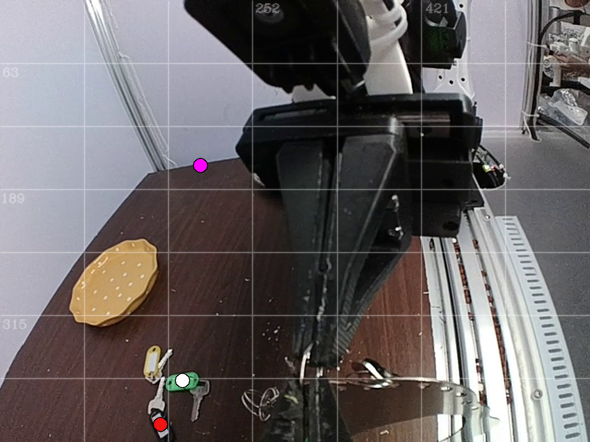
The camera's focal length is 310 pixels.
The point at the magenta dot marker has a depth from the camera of 771mm.
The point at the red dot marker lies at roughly 281mm from the camera.
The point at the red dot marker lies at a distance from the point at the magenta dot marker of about 636mm.
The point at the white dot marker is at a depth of 319mm.
